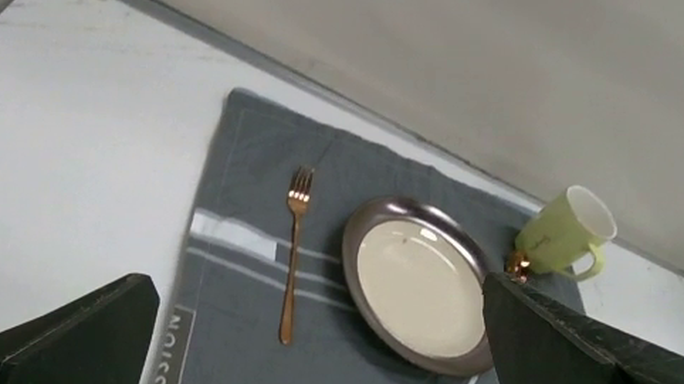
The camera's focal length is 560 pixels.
Measured across, the pale yellow-green mug comes to 122 millimetres.
From the viewpoint of this photo, the fork is 617 millimetres away.
In camera coordinates, the plate has a depth of 633 millimetres.
